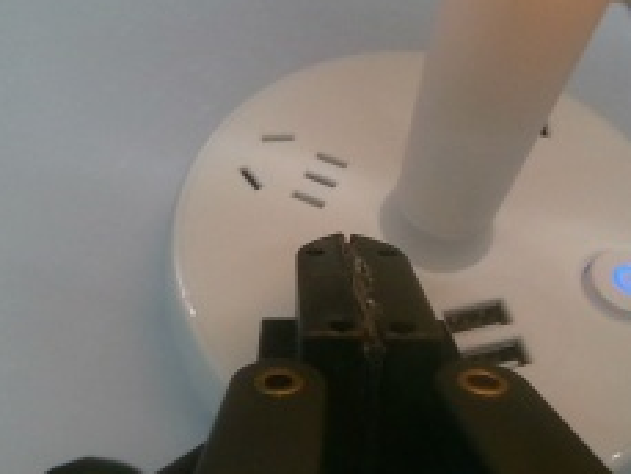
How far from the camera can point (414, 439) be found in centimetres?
7.6

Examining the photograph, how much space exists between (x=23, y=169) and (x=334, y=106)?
0.095m

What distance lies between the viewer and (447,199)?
9.8cm

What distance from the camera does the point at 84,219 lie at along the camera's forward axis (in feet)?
0.546

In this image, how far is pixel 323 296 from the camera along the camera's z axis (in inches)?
3.43

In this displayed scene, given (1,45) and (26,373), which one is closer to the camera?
(26,373)

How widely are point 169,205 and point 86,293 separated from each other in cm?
3.4

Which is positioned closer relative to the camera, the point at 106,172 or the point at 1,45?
the point at 106,172

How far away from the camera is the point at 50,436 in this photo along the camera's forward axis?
0.133 m

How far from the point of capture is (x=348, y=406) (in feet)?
0.251

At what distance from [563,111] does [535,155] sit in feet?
0.064

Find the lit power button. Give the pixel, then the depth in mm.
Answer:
(624, 282), 129 mm

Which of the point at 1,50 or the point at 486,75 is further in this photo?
the point at 1,50

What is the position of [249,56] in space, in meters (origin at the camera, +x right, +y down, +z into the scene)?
(-0.023, -0.062, 0.208)

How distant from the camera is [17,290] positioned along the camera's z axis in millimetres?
153

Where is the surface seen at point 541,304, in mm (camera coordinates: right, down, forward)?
(47, 14, 126)

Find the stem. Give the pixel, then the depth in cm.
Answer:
(489, 103), 8.1 cm

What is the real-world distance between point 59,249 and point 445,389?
0.411 feet

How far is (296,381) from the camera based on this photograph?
0.231 ft
